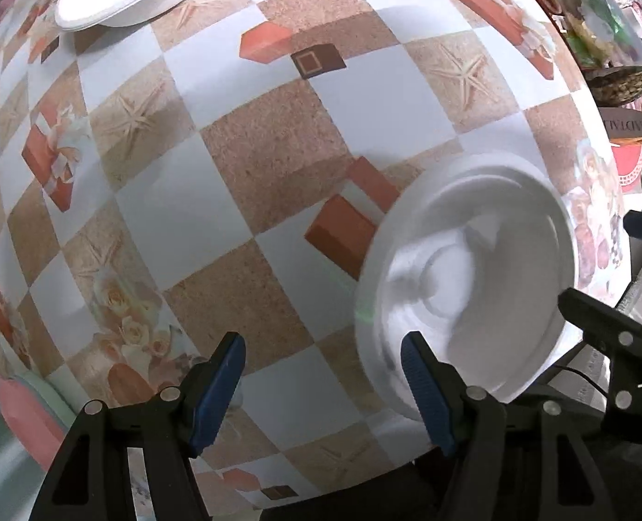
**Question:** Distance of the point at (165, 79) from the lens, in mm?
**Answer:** 120mm

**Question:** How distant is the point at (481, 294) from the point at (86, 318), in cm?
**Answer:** 25.2cm

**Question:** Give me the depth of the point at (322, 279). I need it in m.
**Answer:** 0.144m

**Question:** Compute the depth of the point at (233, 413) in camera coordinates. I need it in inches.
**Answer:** 6.1in

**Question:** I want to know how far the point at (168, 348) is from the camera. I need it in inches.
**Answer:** 5.7in

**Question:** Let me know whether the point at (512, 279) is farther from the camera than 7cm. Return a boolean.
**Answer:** true

